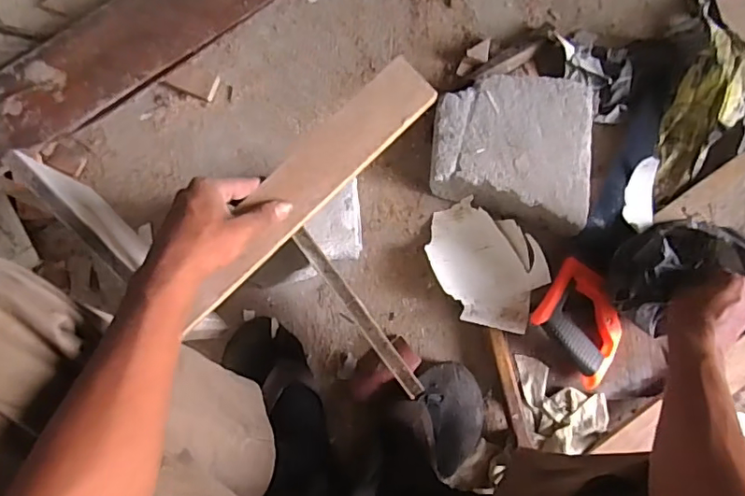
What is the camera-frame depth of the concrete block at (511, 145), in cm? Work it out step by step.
Opposite edges: (430, 155), (591, 155)
Physical size across the view ~ 21.1 cm
Size in the image = 591 - 430 = 161 px
Focal length ~ 540 px
Depth = focal length * physical size / size in the image = 540 * 21.1 / 161 = 70.8 cm
